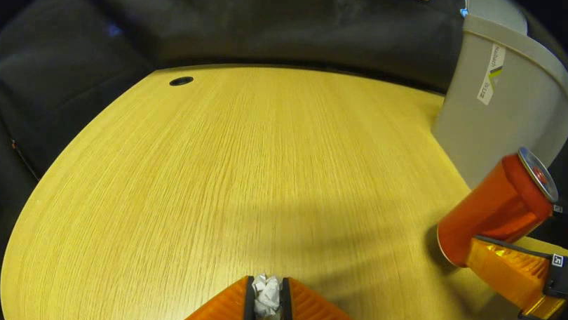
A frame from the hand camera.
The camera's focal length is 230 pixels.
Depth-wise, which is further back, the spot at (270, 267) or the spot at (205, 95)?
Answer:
spot at (205, 95)
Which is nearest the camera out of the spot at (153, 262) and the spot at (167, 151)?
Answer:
spot at (153, 262)
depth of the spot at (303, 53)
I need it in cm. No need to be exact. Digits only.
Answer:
44
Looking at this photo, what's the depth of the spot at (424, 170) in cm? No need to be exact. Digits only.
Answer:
25
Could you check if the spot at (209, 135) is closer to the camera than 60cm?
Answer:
yes
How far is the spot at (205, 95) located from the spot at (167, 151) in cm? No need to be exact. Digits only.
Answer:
16
